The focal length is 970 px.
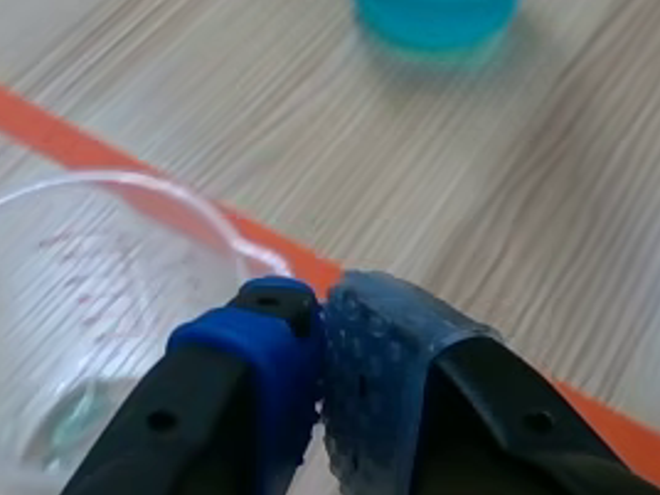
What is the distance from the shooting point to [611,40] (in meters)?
0.460

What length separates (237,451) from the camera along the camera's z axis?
8.7cm

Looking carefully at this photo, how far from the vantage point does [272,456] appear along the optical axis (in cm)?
9.7

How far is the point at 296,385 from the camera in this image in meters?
0.103

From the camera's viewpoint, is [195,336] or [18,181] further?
[18,181]

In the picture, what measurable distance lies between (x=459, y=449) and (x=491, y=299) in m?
0.283

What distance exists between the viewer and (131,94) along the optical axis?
1.360 feet

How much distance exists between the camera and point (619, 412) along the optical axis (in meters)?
0.339

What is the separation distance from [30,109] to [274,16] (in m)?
0.122

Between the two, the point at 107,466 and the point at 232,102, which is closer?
the point at 107,466

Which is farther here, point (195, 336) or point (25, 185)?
point (25, 185)

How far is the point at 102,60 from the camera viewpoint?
426 millimetres

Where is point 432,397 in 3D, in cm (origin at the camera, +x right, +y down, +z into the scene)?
(0.9, 1.4, 9.0)

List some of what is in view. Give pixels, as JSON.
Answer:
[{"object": "empty beaker", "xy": [43, 313]}]

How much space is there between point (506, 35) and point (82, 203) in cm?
25.3

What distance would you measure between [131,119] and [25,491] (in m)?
0.170

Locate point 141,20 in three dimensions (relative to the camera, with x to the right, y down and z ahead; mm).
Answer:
(-88, -105, 445)

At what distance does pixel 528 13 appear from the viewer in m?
0.468
